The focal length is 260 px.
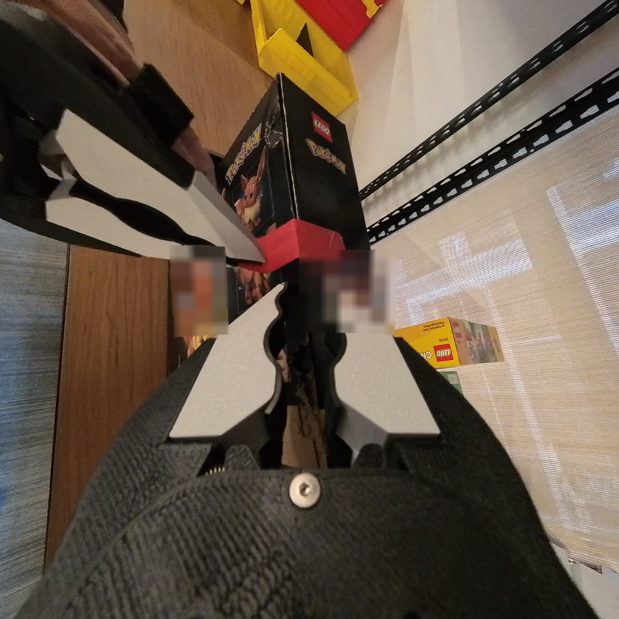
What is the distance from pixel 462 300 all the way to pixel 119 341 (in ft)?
1.961

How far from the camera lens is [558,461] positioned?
1.444 feet

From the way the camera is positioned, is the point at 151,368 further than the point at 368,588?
Yes

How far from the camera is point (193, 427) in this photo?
0.215 feet

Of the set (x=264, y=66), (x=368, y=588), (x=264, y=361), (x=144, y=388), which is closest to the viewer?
(x=368, y=588)

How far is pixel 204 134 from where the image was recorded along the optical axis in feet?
1.604

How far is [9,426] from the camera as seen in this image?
985 mm

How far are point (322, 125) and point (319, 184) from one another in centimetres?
6.1

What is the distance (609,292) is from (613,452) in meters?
0.243

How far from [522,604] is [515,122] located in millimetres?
694

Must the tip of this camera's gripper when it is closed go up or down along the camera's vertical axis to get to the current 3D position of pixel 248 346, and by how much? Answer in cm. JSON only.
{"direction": "down", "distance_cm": 2.6}

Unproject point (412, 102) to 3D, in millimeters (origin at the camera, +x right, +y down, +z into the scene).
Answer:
(256, -514, 645)

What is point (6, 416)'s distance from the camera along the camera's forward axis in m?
0.988

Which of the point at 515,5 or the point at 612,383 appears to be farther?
the point at 515,5

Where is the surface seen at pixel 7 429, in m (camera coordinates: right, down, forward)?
(-1.141, 0.452, 0.980)

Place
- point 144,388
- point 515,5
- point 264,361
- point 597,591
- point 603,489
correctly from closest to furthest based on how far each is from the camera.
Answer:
point 264,361
point 144,388
point 597,591
point 603,489
point 515,5

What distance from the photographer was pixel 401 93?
0.669m

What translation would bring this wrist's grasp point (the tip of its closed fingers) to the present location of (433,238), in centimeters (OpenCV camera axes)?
(28.3, -14.8, 43.7)

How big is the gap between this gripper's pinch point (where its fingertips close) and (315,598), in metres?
0.128

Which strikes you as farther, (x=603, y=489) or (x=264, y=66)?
(x=264, y=66)

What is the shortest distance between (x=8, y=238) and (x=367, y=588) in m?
1.750

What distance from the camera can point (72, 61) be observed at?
7.5 centimetres

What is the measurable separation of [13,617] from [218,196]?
64.15 inches

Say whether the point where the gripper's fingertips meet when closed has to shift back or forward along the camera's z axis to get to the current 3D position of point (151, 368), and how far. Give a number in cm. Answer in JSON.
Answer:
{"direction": "forward", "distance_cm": 17.4}

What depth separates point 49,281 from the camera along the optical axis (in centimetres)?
117.9

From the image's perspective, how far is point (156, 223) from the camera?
5.30 inches

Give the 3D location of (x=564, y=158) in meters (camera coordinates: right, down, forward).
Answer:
(0.426, -0.252, 0.433)
